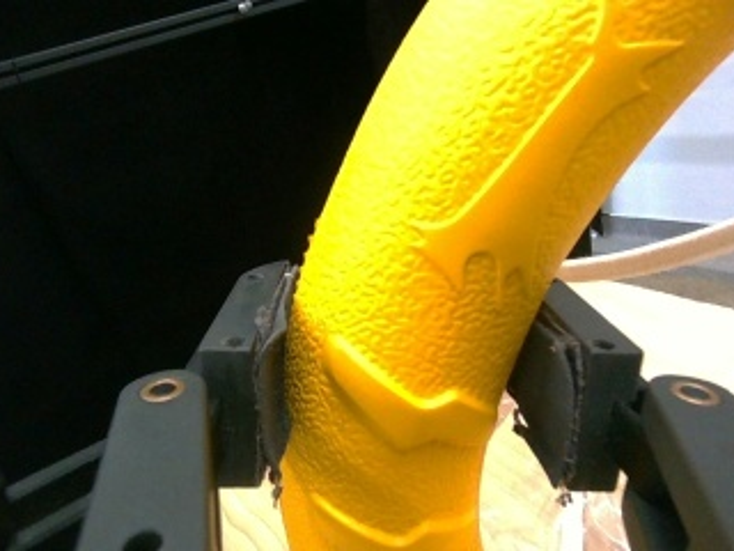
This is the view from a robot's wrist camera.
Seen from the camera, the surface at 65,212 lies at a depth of 100.8 centimeters.
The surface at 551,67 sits 6.1 centimeters from the camera.
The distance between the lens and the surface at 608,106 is 6.3 centimeters.
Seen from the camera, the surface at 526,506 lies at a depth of 29.5 centimeters.
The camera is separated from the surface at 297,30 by 116.7 centimeters.
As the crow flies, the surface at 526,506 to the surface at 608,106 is 28.8 centimeters.
